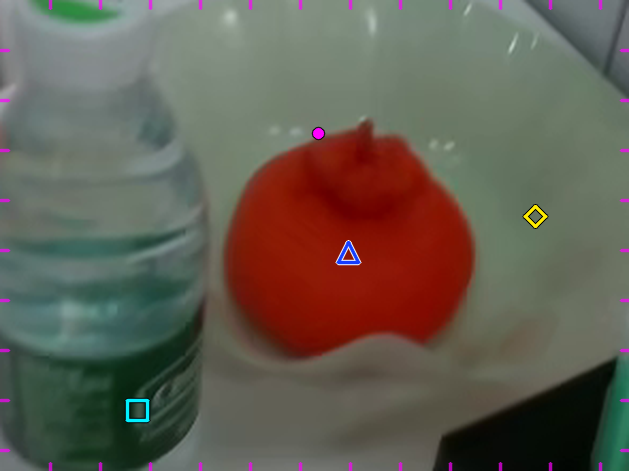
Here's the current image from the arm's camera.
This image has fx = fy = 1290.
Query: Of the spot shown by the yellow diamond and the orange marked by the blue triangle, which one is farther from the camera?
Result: The spot shown by the yellow diamond
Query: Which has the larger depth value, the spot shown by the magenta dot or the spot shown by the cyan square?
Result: The spot shown by the magenta dot
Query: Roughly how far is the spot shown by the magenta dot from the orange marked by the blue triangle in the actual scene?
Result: 0.118m
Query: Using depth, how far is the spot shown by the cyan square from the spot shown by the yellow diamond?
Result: 0.208m
